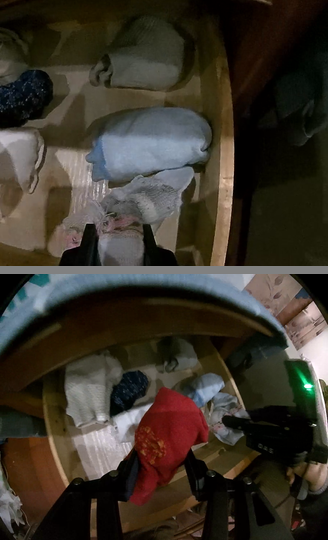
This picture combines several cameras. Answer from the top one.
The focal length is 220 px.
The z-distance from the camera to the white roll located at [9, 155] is 163 mm.
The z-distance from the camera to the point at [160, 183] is 150 mm.
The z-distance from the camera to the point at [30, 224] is 184 mm.
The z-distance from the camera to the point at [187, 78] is 239 mm.
